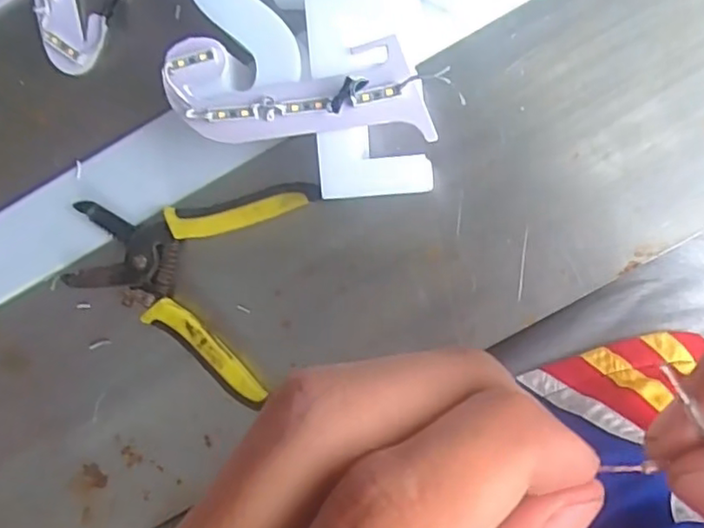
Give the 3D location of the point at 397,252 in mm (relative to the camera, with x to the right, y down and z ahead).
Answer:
(27, -7, 382)

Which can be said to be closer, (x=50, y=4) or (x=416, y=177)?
(x=416, y=177)

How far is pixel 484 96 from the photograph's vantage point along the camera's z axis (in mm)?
362

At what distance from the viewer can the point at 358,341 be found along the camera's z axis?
39.2 cm

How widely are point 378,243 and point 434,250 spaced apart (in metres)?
0.03

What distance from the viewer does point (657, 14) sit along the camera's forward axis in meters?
0.34

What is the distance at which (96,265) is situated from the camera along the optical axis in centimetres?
40.7

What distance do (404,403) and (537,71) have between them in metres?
0.31

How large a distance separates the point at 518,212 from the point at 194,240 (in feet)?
0.63

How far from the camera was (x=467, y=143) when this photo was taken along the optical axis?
36.6cm

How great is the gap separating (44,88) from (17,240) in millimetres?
95

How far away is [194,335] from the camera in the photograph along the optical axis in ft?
1.30

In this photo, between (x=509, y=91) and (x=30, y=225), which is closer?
(x=509, y=91)

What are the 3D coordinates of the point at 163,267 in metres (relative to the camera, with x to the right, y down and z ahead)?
(-0.113, 0.002, 0.402)

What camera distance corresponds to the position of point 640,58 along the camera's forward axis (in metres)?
0.35

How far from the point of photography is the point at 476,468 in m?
0.09

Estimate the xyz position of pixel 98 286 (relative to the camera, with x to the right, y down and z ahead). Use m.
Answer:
(-0.154, 0.014, 0.410)

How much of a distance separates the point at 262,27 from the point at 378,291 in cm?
15.9

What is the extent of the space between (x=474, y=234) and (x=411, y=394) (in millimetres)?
283

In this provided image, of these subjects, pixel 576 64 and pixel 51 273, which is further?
pixel 51 273

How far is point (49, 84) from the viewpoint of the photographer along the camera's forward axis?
1.330 feet
